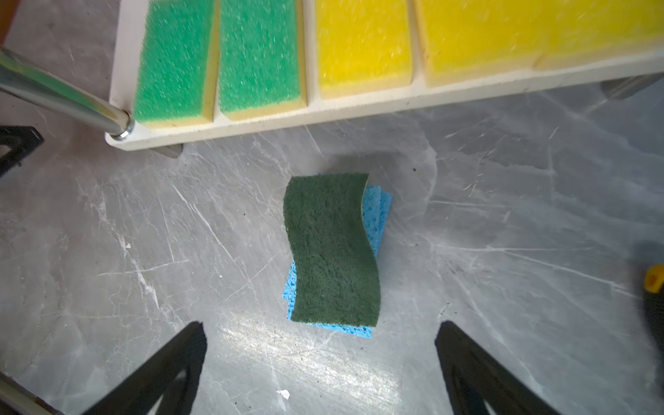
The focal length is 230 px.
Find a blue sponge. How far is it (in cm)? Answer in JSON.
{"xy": [377, 201], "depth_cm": 20.5}
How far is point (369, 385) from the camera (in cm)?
21.4
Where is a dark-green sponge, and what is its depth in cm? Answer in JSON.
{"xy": [330, 247], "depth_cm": 18.5}
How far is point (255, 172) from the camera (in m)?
0.269
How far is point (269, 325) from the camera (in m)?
0.241
